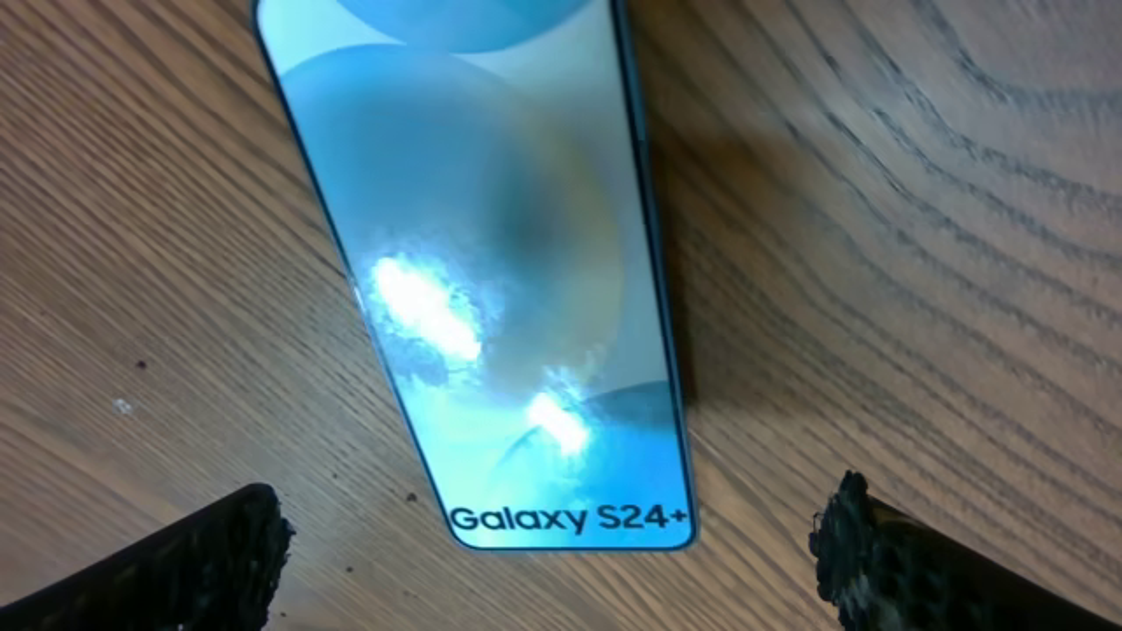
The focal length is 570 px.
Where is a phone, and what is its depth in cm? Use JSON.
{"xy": [461, 99], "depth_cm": 11.4}
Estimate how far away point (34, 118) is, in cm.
14.3
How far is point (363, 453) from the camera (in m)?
0.175
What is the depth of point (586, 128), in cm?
11.2
